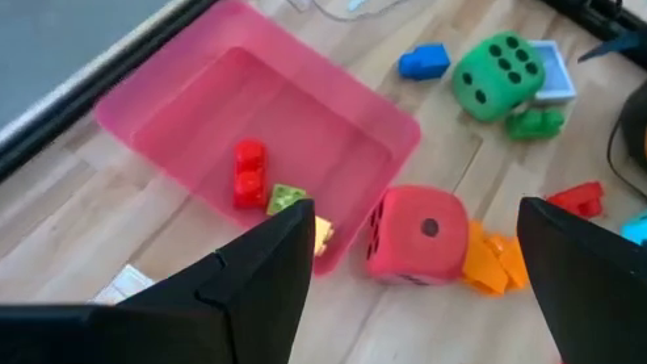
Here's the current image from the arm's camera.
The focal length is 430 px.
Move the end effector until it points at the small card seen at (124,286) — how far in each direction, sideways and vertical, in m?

Left: 0.231 m, then down: 0.184 m.

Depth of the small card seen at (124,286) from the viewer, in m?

Around 0.360 m.

